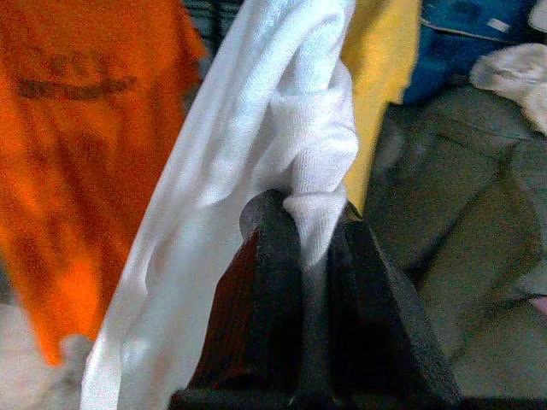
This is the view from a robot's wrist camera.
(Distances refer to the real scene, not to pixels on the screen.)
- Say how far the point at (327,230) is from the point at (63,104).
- approx. 0.412 metres
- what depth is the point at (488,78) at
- approx. 0.632 metres
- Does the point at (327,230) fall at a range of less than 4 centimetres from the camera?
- nope
